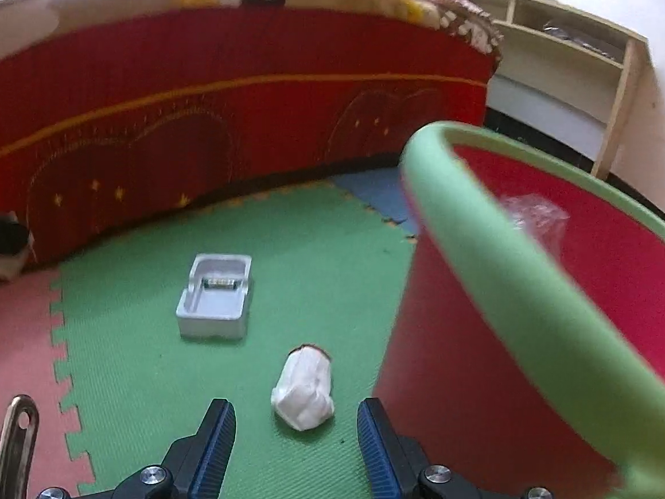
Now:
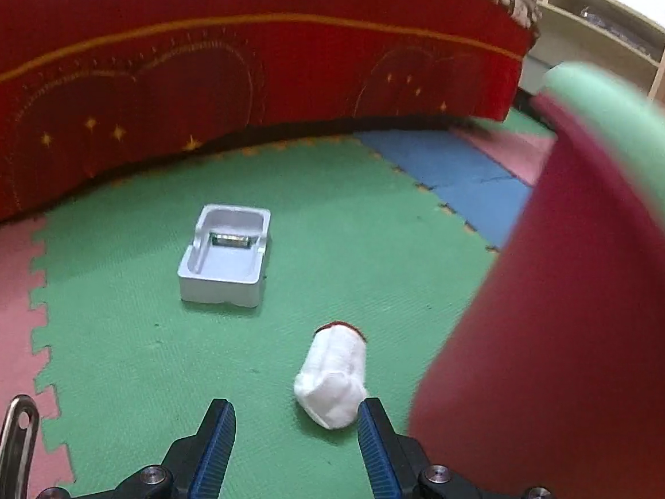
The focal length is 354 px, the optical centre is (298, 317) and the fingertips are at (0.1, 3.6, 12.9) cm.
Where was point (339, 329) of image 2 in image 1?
[307, 350]
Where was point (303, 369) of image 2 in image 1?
[279, 384]
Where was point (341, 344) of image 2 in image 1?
[307, 361]
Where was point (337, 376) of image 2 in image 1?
[304, 387]
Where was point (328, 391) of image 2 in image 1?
[296, 399]
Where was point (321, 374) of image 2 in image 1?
[291, 386]
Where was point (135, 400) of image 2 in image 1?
[144, 415]
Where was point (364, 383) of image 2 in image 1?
[329, 392]
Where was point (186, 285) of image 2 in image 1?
[183, 322]
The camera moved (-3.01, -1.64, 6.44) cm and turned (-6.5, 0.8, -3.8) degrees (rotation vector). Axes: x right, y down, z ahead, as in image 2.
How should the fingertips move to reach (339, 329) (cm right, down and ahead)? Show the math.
Match in image 1: (307, 350)
Lens distortion: small
Without the rotation = (307, 350) rotated by (6.5, -0.8, 3.8) degrees = (301, 310)
Parallax in x = 301 − 339 = -38 px
Pixels from centre = 301 − 298 = 3 px
Depth = (focal length × move right − pixels from centre × move ahead) ÷ parallax = (354 × (-3.01) − 3 × 6.44) ÷ (-38) = (-1065.54 − 19.32) ÷ (-38) = -1084.86 ÷ (-38) = 28.5 cm
Right of the camera = (x − centre x) × depth ÷ focal length = (339 − 298) × 28.5 ÷ 354 = 3.3 cm
Down from the camera = (y − centre y) × depth ÷ focal length = (329 − 317) × 28.5 ÷ 354 = 1.0 cm
From the fingertips = (right, down, depth) − fingertips = (3.3, 1.0, 28.5) − (0.1, 3.6, 12.9) = (3.2, -2.6, 15.6) cm
Between the fingers? no
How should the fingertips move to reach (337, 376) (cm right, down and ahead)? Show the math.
Match in image 1: (304, 387)
Lens distortion: small
Without the rotation = (304, 387) rotated by (6.5, -0.8, 3.8) degrees = (296, 346)
Parallax in x = 296 − 337 = -41 px
Pixels from centre = 296 − 298 = -2 px
Depth = (focal length × move right − pixels from centre × move ahead) ÷ parallax = (354 × (-3.01) − (-2) × 6.44) ÷ (-41) = (-1065.54 − (-12.88)) ÷ (-41) = -1052.66 ÷ (-41) = 25.7 cm
Right of the camera = (x − centre x) × depth ÷ focal length = (337 − 298) × 25.7 ÷ 354 = 2.8 cm
Down from the camera = (y − centre y) × depth ÷ focal length = (376 − 317) × 25.7 ÷ 354 = 4.3 cm
From the fingertips = (right, down, depth) − fingertips = (2.8, 4.3, 25.7) − (0.1, 3.6, 12.9) = (2.7, 0.7, 12.8) cm
Between the fingers? no
